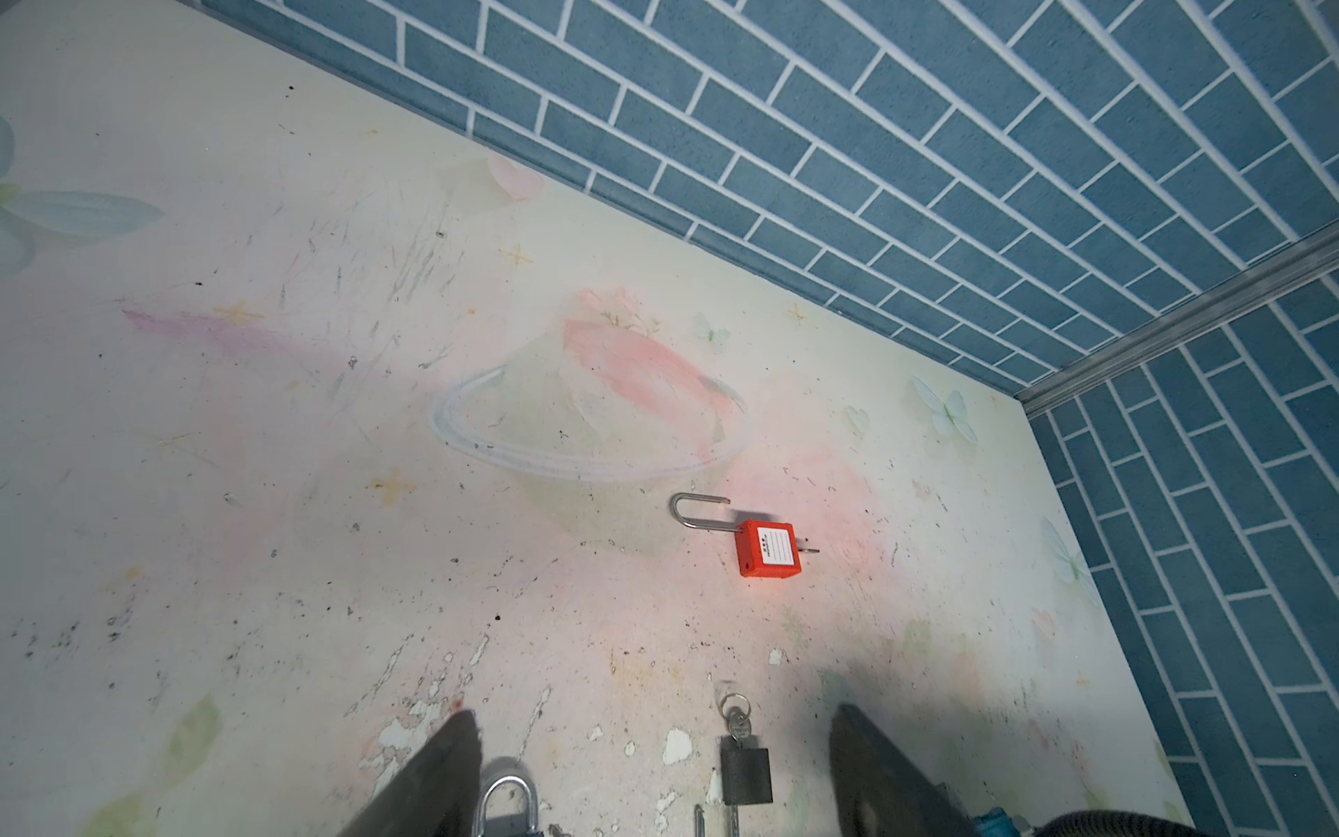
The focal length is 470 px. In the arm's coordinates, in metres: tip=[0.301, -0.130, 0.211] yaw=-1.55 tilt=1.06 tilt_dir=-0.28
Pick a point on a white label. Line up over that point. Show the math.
White label: pixel (774, 538)
Where the gripper would land: (468, 741)
Gap right in the picture: about 0.205 m
Gap up in the picture: about 0.128 m
Picture right, in the arm's axes = (cos(yaw), sin(yaw)) = (cos(-1.55), sin(-1.55)) = (0.021, -1.000)
Picture up, in the arm's axes = (-sin(yaw), cos(yaw)) = (1.000, 0.021)
Move = gap right * picture right + gap up * picture up = 0.205 * (0.021, -1.000) + 0.128 * (1.000, 0.021) = (0.132, -0.202) m
New position = tip + move = (0.301, -0.130) + (0.132, -0.202) = (0.433, -0.332) m
Distance to move = sqrt(0.132^2 + (-0.202)^2) = 0.241 m
Lined up to begin with (within 0.02 m)? 0.241 >= 0.02, so no
